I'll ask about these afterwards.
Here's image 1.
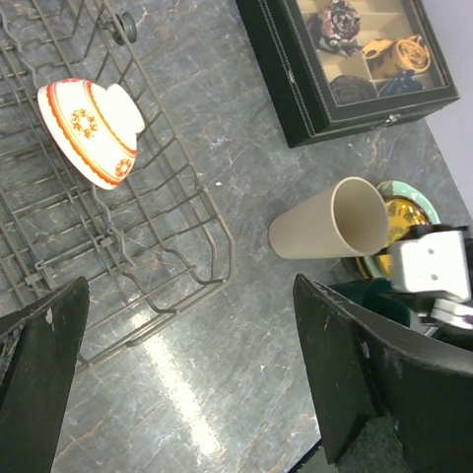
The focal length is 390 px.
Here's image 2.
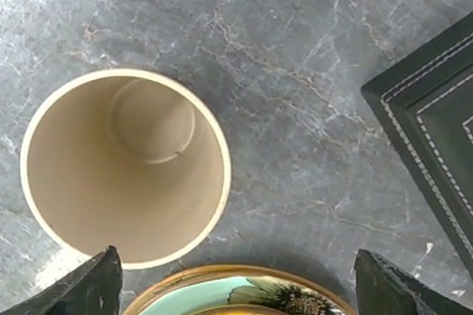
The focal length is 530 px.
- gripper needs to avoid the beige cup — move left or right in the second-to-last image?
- left
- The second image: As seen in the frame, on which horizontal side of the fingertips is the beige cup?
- left
